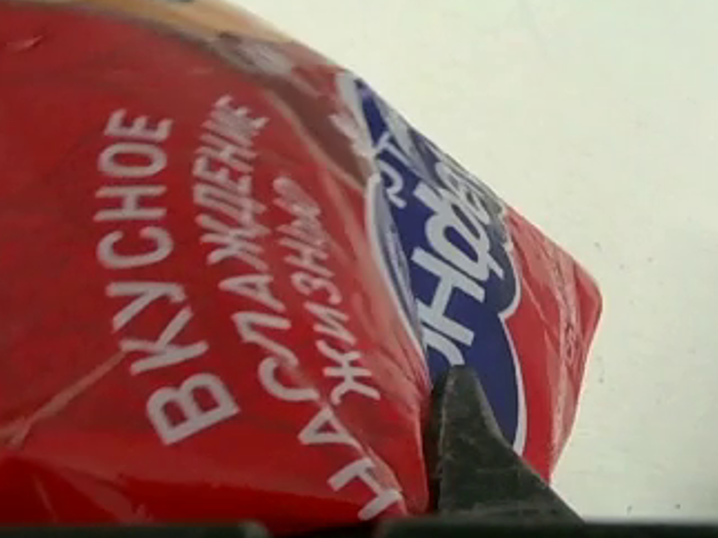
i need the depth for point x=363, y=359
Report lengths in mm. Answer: 101 millimeters.
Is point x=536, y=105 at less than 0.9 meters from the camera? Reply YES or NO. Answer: YES.
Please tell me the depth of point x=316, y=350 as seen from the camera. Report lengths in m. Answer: 0.097 meters.
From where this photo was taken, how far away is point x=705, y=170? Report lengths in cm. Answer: 44.3 centimeters.
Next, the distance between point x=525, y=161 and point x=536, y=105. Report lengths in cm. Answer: 2.7 centimeters.
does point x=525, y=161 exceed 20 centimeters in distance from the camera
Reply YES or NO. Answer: YES.
